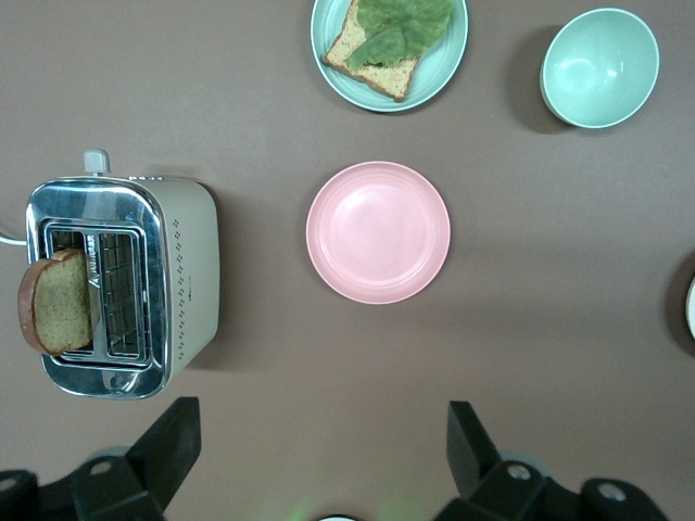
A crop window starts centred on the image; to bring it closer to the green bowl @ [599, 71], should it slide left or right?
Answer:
right
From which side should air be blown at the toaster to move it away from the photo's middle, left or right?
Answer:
right
